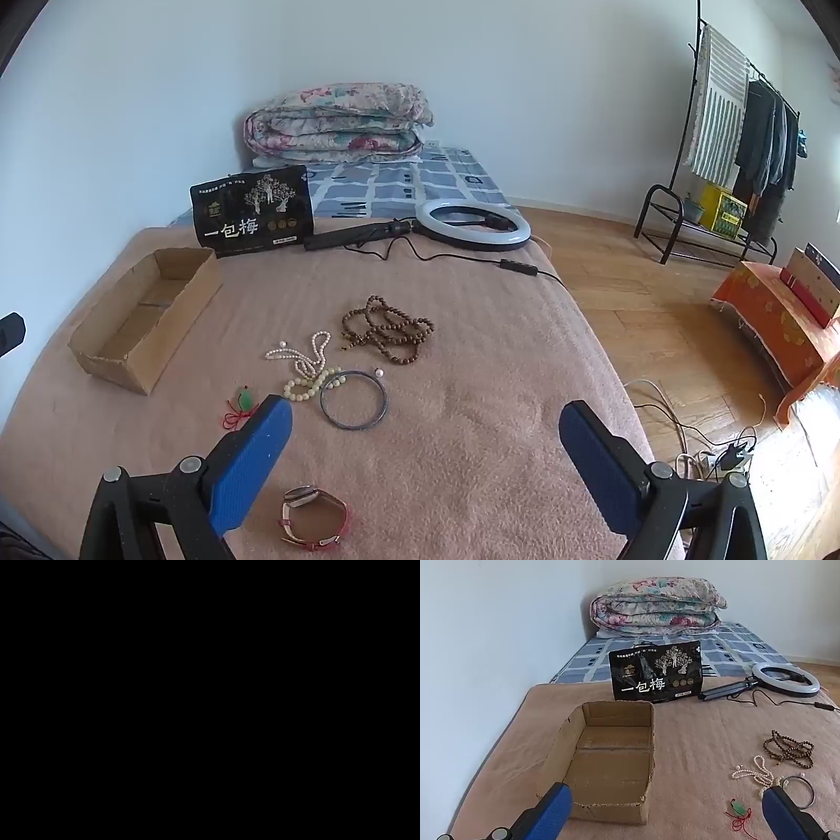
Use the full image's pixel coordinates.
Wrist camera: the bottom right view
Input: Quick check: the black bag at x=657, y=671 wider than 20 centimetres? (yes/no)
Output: No
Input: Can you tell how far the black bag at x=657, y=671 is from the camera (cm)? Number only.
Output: 57.0
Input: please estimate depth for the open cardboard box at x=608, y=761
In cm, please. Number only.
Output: 42.2
